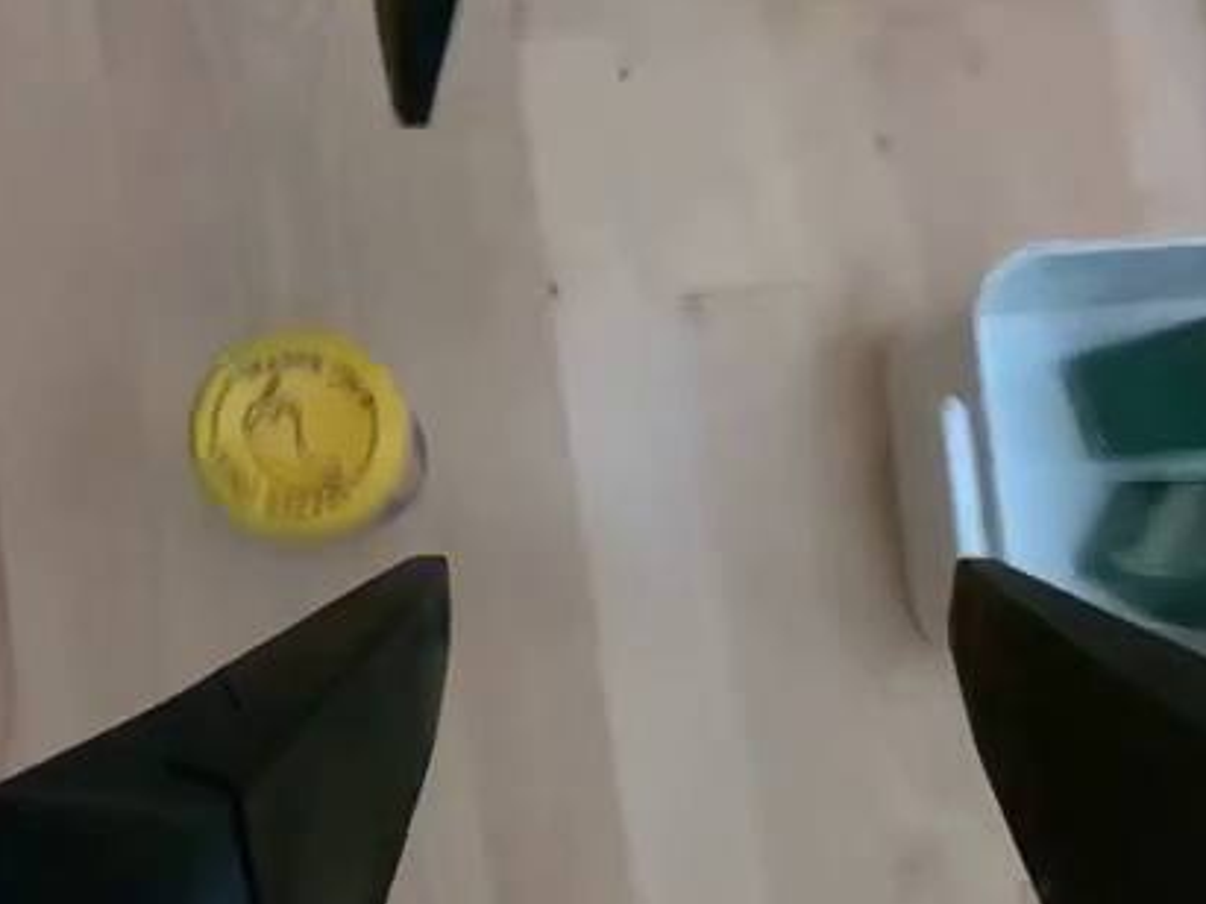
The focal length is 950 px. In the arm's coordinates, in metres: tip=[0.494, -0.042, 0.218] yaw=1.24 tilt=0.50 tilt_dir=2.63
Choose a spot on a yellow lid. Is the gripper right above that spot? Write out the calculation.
Yellow lid: at (300, 412)
Spot straight below the gripper: (571, 565)
Gap right in the image ≈ -0.069 m
Gap up in the image ≈ 0.035 m
Image right, in the arm's axes = (cos(yaw), sin(yaw)) = (cos(1.24), sin(1.24)) = (0.325, 0.946)
Image up, in the arm's axes = (-sin(yaw), cos(yaw)) = (-0.946, 0.325)
Move = gap right × image right + gap up × image up = -0.069 × (0.325, 0.946) + 0.035 × (-0.946, 0.325) = (-0.056, -0.054) m
New position = tip + move = (0.494, -0.042) + (-0.056, -0.054) = (0.438, -0.096) m
Length of the move = √((-0.056)² + (-0.054)²) = 0.078 m
Lined up (within 0.02 m)? 0.078 ≥ 0.02, so no
